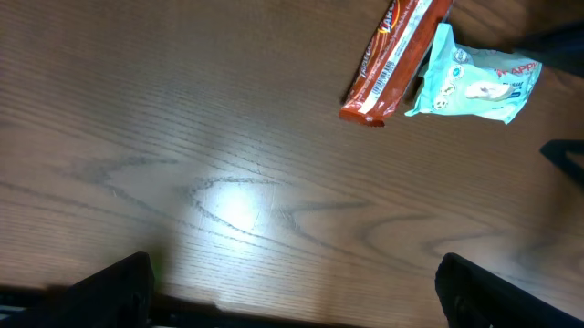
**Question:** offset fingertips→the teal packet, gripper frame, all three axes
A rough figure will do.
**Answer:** 16 cm to the right, 2 cm up and 20 cm forward

